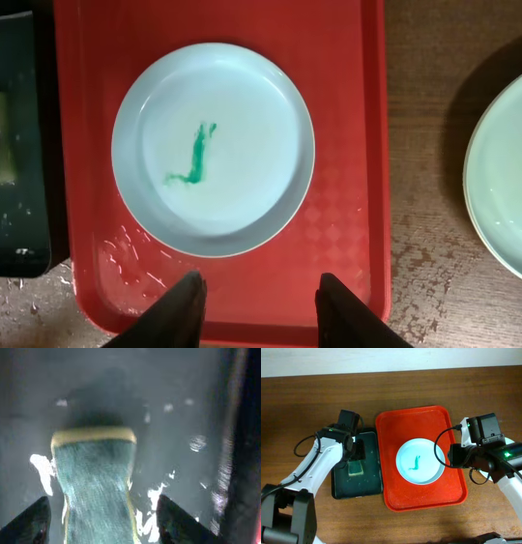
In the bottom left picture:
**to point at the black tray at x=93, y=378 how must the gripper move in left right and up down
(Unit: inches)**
0.3 left / 2.0 up

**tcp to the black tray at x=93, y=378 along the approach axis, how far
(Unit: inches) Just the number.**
2.5

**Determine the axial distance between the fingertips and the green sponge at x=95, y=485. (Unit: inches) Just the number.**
0.8

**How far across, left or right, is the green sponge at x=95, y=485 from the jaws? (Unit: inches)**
0.2 left

